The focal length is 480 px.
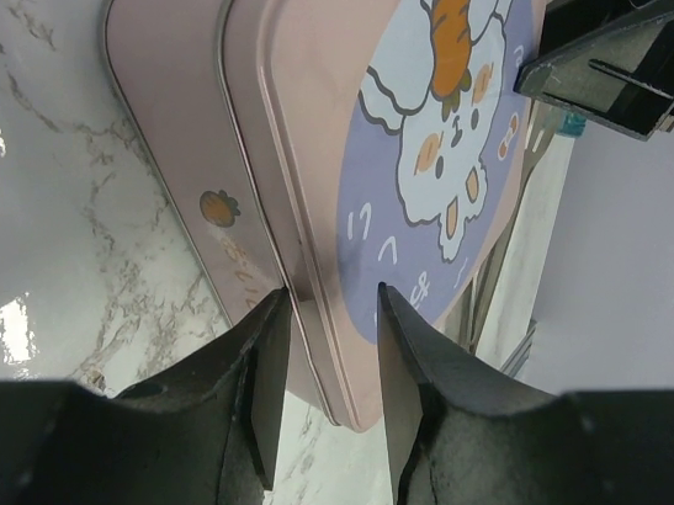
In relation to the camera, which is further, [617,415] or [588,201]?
[588,201]

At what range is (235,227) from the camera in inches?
5.71

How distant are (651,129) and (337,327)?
20.0 cm

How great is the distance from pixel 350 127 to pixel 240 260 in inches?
2.24

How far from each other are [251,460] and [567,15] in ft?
0.879

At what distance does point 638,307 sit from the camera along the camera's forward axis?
75.3 cm

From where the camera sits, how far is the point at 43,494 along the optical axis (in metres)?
0.031

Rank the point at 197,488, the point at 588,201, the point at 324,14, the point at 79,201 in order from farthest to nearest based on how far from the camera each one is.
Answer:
1. the point at 588,201
2. the point at 79,201
3. the point at 324,14
4. the point at 197,488

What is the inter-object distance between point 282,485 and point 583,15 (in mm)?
311

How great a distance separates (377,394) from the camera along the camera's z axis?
7.94 inches

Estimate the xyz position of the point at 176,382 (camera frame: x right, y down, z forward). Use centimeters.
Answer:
(-2.6, 2.1, 7.8)

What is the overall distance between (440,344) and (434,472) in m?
0.035

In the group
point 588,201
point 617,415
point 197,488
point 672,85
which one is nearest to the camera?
point 617,415

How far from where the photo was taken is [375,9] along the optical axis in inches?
4.83

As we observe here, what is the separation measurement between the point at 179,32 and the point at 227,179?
3.8 cm

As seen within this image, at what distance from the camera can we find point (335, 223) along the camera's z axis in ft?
0.456

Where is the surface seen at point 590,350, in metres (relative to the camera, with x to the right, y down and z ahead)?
(0.431, 0.166, 0.820)

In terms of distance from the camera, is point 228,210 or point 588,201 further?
point 588,201

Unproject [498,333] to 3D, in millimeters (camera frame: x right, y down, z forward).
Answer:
(212, 106, 636)

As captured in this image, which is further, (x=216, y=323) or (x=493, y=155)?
(x=493, y=155)

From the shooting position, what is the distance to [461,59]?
0.174 m

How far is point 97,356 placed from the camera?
15.9 cm

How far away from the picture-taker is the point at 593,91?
0.235 meters
